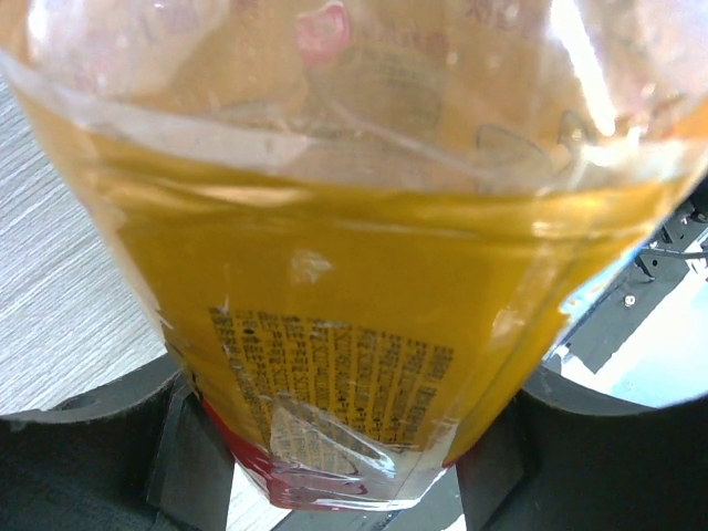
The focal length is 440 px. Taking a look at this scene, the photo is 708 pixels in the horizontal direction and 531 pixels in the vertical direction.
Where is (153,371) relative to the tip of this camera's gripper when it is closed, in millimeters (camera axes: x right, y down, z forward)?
(-40, 4, -56)

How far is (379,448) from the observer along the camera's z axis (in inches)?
3.35

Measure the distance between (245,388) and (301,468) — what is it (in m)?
0.037

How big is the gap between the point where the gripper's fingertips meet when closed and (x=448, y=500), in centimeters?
26.3

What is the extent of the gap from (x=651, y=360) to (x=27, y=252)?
50.2 cm

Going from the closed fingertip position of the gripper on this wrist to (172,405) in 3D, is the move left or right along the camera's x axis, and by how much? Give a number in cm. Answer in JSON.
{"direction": "left", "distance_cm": 3.2}

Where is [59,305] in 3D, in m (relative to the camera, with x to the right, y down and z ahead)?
(-0.178, 0.023, 0.259)

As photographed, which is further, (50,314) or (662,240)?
(662,240)

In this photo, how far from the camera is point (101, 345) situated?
26.6 cm

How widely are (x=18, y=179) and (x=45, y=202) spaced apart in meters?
0.019

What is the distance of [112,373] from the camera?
26.9 cm

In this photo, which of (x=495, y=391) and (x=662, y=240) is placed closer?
(x=495, y=391)

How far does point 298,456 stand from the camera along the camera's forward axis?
0.300 ft

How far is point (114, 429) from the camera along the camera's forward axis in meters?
0.063

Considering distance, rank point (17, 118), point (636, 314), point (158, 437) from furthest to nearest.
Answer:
1. point (636, 314)
2. point (17, 118)
3. point (158, 437)

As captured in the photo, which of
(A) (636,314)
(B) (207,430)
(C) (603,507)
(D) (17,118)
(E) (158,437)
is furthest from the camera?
(A) (636,314)

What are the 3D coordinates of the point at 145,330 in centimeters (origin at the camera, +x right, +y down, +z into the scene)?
(-13.3, 3.9, 27.3)

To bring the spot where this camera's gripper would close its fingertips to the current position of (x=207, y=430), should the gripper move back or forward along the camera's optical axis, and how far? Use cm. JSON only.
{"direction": "back", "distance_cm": 4.8}

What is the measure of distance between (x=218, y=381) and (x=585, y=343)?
15.04 inches

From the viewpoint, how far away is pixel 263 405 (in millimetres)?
74

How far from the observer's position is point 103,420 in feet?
0.201

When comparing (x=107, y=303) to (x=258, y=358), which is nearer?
(x=258, y=358)

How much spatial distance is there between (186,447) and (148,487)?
0.016 m

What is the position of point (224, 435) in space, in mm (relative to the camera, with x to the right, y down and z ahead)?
(-28, 35, 91)

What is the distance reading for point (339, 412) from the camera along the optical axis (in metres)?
0.073

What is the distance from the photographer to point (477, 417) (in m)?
0.078
